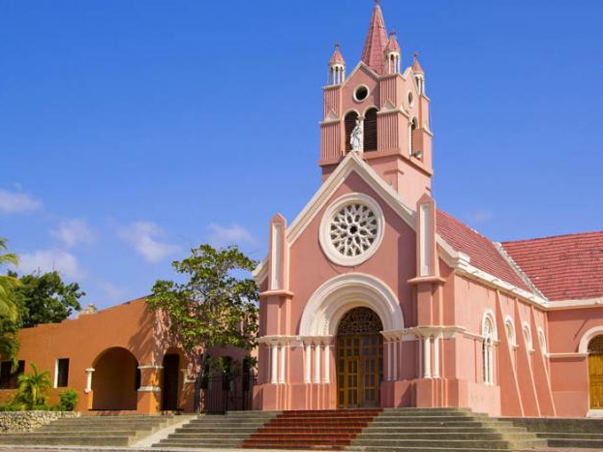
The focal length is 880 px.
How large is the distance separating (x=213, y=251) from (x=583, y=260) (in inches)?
565

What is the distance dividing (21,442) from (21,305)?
10397 mm

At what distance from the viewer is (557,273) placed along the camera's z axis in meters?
34.2

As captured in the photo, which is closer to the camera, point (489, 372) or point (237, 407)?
point (489, 372)

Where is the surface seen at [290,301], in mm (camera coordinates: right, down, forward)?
(-354, 2516, 29304)

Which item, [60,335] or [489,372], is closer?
[489,372]

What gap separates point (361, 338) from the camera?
93.2ft

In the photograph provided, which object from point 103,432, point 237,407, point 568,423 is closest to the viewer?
point 568,423

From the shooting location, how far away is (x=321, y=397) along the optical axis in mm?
27962

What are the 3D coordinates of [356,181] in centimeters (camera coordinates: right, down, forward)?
(184, -148, 2918)

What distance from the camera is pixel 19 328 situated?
36.0 m

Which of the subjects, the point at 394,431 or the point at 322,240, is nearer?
the point at 394,431

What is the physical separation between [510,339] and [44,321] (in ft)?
69.8

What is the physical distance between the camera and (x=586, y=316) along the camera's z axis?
3211 cm

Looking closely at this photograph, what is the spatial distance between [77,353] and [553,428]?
1913 cm

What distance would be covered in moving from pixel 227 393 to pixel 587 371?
1330 cm

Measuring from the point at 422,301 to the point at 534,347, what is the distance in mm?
7080

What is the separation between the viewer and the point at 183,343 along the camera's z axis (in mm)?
32086

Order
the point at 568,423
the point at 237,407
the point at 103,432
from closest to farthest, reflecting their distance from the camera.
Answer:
the point at 568,423
the point at 103,432
the point at 237,407

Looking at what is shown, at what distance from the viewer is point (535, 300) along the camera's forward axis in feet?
104

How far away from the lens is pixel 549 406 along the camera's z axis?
30.4 meters

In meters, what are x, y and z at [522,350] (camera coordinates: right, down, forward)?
(7.54, 4.26, 29.98)

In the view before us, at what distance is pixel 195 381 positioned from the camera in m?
32.5
